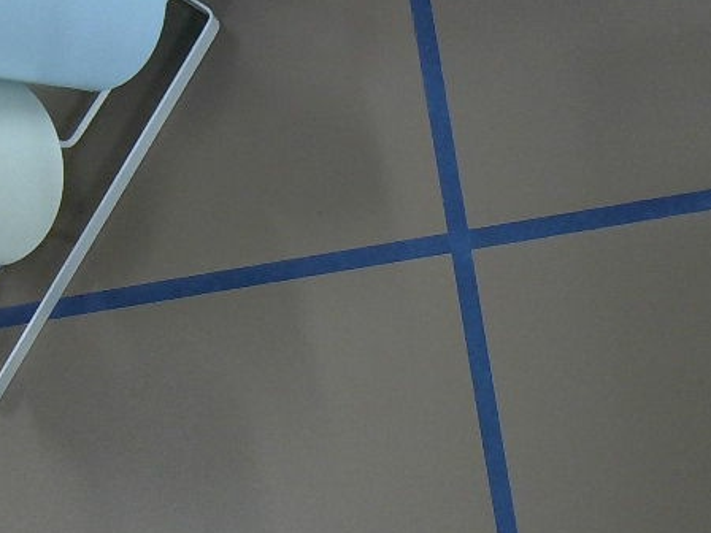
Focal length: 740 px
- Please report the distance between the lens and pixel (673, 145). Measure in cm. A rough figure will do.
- 36 centimeters.
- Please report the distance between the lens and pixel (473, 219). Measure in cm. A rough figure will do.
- 36 centimeters.
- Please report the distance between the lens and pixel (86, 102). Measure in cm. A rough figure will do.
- 37 centimeters.
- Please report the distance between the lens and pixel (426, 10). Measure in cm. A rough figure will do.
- 36 centimeters.
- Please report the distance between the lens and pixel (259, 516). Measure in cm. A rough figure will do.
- 37 centimeters.
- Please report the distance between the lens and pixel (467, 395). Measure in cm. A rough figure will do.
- 36 centimeters.
